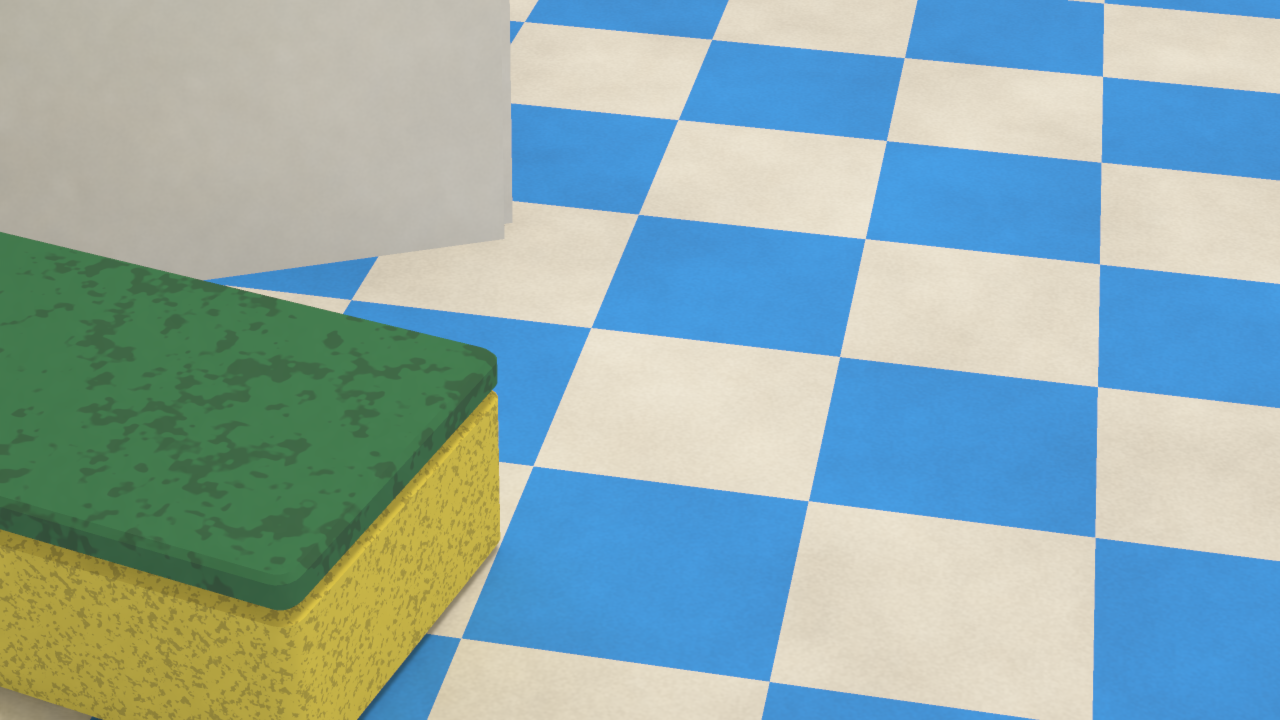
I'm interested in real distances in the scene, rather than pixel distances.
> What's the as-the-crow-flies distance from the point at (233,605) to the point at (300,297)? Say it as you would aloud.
fourteen centimetres
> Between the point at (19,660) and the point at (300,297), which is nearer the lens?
the point at (19,660)
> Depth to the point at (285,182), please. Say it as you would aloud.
forty-two centimetres
